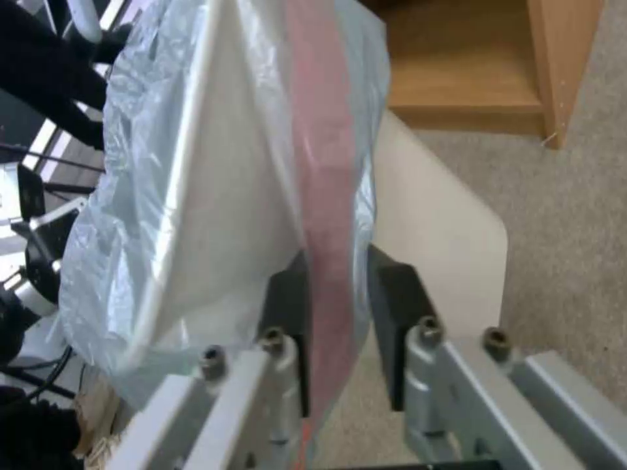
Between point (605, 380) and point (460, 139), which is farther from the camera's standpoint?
point (460, 139)

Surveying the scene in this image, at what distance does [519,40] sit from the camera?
45.4 cm

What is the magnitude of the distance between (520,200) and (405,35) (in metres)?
0.31

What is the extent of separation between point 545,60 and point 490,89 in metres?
0.09

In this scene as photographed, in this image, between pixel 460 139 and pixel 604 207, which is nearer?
pixel 604 207

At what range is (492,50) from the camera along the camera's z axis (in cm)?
47.6

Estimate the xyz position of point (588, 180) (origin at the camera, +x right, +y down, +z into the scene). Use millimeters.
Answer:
(357, -53, 409)

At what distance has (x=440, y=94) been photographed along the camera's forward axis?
510 millimetres

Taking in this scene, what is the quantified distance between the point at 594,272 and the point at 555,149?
0.14 m

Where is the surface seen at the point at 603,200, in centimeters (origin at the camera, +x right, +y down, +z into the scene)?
(36.1, -3.2, 39.4)

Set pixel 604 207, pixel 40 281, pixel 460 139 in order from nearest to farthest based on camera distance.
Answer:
pixel 40 281, pixel 604 207, pixel 460 139

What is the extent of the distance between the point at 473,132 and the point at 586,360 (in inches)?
11.52

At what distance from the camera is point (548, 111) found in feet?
1.36

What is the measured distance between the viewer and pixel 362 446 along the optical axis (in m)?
0.47

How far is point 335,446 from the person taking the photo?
49.4 cm

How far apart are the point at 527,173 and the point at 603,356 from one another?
0.20 meters

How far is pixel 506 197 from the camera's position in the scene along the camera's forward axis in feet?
1.52

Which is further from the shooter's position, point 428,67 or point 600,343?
point 428,67

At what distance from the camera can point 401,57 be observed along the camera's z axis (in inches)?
23.13

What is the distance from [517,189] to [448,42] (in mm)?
217

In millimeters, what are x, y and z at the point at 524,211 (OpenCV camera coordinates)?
(296, -25, 444)

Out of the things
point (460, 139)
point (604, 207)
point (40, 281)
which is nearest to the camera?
point (40, 281)

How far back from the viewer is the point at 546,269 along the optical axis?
0.41m
